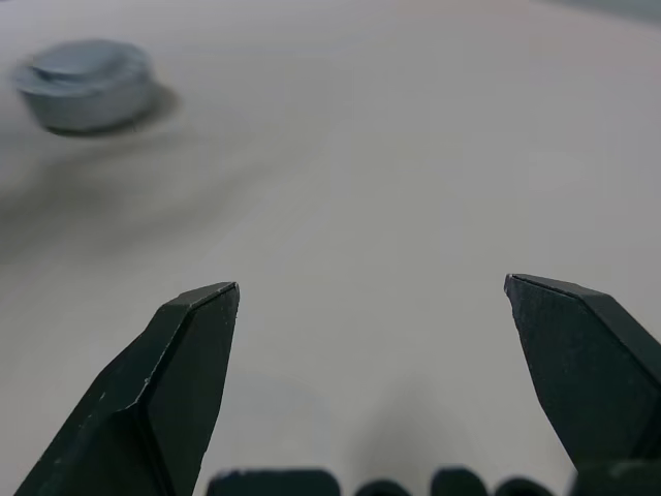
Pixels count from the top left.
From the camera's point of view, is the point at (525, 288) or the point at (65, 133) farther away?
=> the point at (65, 133)
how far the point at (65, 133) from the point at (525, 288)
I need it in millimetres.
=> 301 mm
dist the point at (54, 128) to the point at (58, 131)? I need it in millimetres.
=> 7 mm
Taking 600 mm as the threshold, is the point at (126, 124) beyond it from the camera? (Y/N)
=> N
